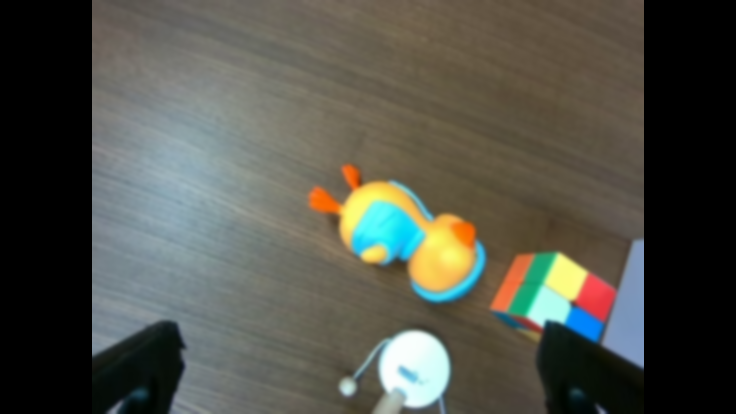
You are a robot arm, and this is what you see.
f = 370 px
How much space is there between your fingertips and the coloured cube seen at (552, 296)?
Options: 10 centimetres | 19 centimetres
19 centimetres
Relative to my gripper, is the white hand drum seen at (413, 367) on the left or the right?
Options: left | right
right
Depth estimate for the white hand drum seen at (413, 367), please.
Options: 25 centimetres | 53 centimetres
25 centimetres
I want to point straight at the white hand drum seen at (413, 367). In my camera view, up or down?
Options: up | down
down
